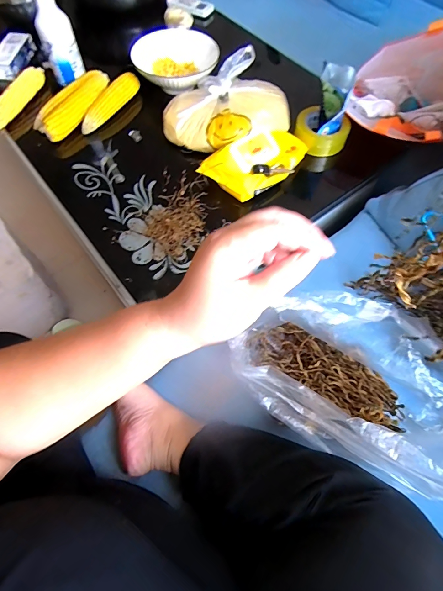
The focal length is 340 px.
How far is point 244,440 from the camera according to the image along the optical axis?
0.441 metres

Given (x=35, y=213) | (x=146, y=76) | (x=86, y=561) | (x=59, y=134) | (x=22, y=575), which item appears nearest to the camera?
(x=22, y=575)

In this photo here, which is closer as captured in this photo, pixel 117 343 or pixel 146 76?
pixel 117 343

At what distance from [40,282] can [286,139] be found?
69.0 centimetres

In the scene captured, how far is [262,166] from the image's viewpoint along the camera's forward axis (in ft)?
2.108

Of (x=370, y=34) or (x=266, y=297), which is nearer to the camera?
(x=266, y=297)

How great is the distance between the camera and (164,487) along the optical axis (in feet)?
1.634

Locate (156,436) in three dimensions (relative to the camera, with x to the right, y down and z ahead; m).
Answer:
(-0.098, 0.213, 0.508)

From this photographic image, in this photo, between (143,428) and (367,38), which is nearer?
(143,428)

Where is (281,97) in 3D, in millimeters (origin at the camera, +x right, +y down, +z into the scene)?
(124, -409, 699)

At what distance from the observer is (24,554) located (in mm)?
199

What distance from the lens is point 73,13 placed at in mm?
1015

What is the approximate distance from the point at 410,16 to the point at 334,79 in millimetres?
675

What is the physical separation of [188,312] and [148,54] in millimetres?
823

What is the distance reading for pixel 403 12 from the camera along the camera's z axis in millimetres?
1024

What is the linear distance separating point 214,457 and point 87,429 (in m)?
0.239

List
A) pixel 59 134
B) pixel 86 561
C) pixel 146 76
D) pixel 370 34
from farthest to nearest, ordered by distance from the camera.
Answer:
pixel 370 34 > pixel 146 76 > pixel 59 134 > pixel 86 561

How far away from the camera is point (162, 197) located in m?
0.651

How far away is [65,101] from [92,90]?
2.47 inches

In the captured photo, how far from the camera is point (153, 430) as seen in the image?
512mm

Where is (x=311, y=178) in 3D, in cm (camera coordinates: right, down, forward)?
(21.6, -28.0, 80.8)

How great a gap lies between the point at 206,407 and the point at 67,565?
34.1cm

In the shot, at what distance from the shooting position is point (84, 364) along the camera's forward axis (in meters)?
0.248
